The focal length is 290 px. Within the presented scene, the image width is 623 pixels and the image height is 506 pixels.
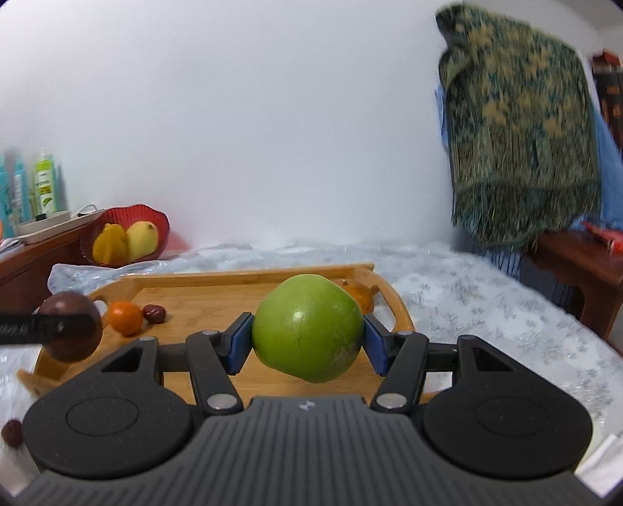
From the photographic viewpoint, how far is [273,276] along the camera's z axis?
1.281ft

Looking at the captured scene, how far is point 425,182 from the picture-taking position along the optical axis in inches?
27.11

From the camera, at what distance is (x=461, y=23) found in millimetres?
505

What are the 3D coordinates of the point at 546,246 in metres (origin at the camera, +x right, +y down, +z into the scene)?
(0.520, -0.005, 0.479)

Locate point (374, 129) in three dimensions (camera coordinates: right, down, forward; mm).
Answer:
(158, -288, 650)

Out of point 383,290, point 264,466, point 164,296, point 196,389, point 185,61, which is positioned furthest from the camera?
point 185,61

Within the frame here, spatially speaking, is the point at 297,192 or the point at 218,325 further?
the point at 297,192

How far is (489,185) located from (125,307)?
67.8cm

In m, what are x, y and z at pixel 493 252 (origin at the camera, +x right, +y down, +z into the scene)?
(0.422, 0.009, 0.569)

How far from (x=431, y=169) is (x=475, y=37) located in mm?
395

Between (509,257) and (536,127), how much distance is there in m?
0.361

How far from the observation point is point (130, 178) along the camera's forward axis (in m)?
0.661

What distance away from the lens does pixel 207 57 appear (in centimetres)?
58.0

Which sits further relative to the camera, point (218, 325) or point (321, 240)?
point (321, 240)

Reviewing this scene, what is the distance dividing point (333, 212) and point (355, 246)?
11.1cm

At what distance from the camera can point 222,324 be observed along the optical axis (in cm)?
29.4

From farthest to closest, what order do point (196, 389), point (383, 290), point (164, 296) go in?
point (164, 296)
point (383, 290)
point (196, 389)

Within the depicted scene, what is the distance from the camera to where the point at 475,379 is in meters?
0.060

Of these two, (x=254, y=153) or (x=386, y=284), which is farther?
(x=254, y=153)

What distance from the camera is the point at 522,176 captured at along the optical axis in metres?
0.557

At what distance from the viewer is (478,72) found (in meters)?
0.533

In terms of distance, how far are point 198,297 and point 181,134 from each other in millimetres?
484

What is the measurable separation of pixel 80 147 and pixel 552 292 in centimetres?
129.1
